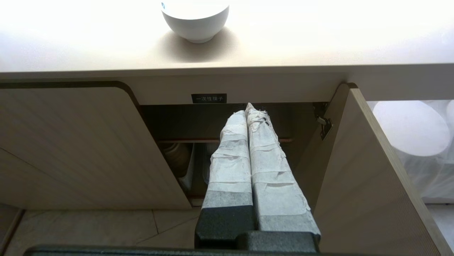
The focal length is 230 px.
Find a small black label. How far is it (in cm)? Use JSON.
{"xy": [209, 98], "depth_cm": 41.7}
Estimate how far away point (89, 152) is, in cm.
56.7
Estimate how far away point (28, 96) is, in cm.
38.3
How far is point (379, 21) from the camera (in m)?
0.41
